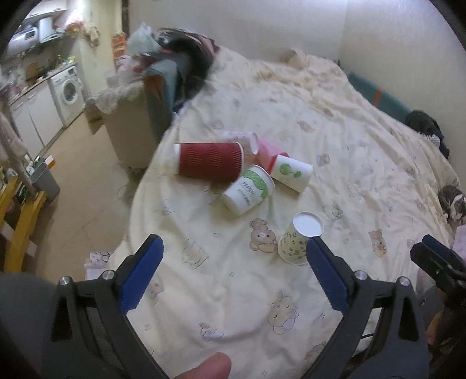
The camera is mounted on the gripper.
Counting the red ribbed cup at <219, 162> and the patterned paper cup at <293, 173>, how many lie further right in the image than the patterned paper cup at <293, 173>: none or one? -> none
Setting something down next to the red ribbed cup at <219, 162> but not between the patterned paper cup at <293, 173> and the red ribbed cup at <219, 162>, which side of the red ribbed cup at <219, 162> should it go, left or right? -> left
